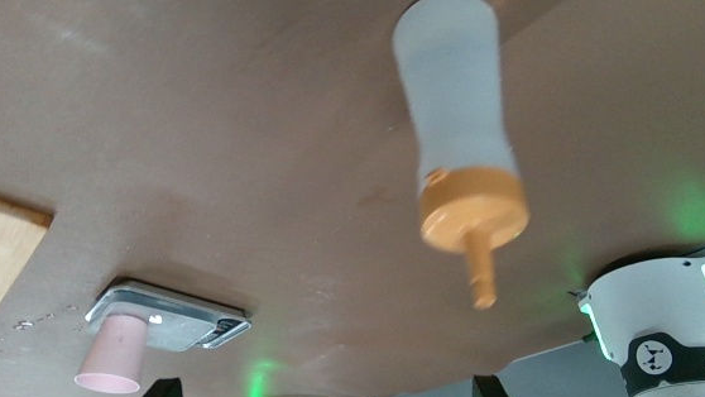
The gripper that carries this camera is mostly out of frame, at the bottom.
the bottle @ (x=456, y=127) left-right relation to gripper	right
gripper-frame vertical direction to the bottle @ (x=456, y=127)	up
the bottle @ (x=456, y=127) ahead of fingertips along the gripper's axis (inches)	4.1
